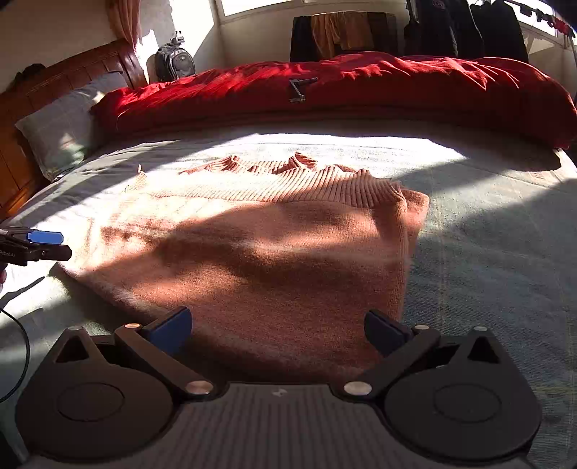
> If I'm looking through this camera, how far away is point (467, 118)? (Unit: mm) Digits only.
446
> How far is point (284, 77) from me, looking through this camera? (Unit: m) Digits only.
0.657
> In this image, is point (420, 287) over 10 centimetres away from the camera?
yep
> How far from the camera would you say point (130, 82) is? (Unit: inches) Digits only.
47.3
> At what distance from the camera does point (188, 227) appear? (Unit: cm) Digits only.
28.4
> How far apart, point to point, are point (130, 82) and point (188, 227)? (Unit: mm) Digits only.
1545
